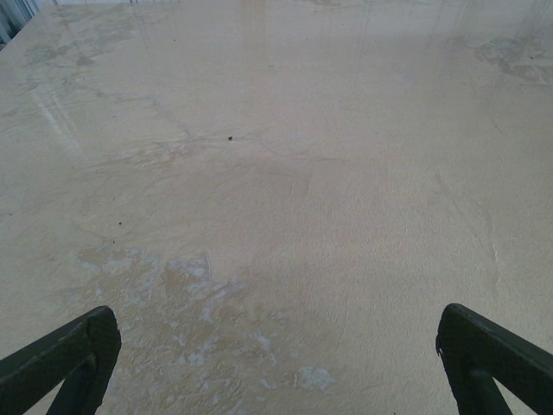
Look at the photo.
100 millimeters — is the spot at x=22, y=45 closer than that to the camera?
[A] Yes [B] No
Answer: B
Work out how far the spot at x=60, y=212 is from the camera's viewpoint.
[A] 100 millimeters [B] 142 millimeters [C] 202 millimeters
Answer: C
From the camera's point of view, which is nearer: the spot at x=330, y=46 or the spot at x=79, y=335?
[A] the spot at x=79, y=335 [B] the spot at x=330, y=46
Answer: A
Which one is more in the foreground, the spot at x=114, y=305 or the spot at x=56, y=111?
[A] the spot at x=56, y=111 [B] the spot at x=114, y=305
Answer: B
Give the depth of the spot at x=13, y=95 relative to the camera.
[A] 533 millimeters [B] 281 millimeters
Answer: B
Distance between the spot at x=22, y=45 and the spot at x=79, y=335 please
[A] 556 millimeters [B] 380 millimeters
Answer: B
